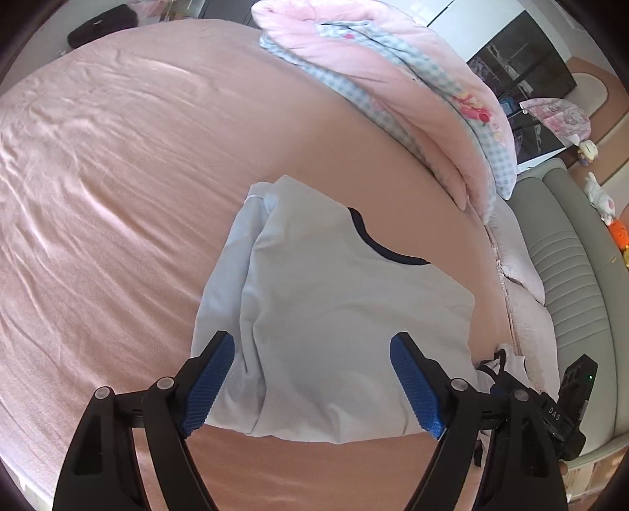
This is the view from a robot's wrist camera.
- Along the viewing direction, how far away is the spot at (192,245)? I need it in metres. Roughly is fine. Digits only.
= 0.19
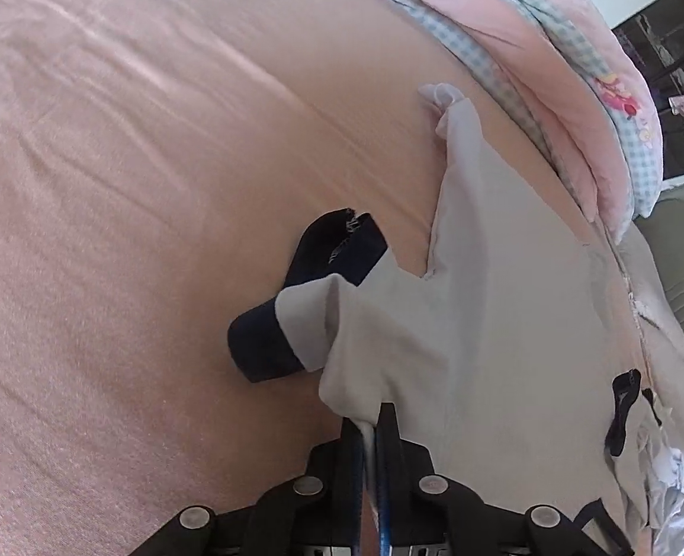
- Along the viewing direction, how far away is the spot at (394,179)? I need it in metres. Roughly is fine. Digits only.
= 0.24
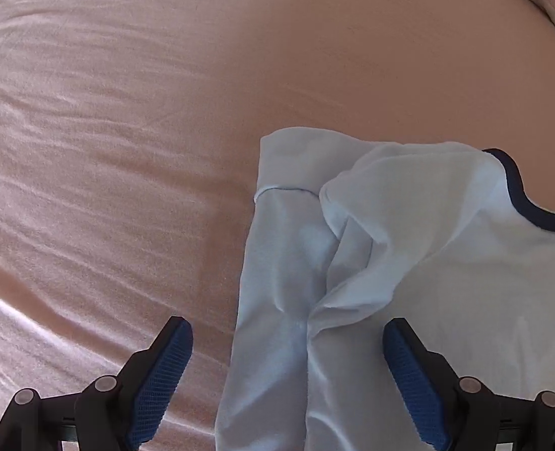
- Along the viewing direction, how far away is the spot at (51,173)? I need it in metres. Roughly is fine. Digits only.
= 0.14
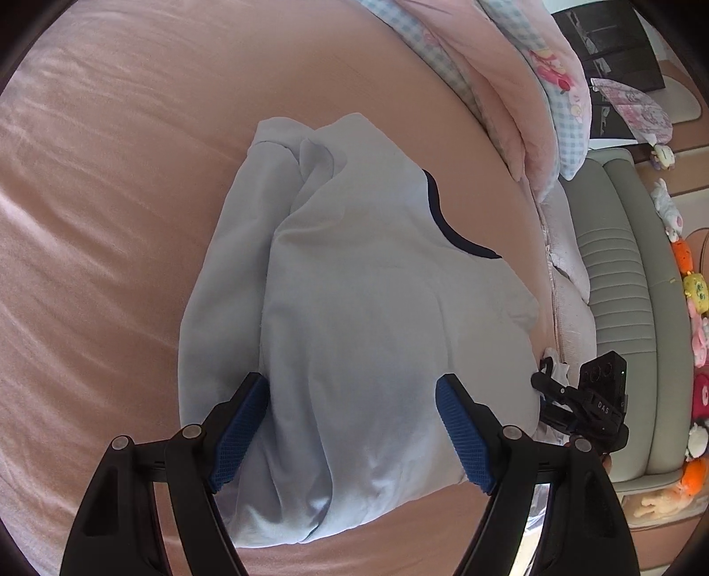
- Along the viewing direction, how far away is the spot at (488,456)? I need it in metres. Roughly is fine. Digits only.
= 0.06
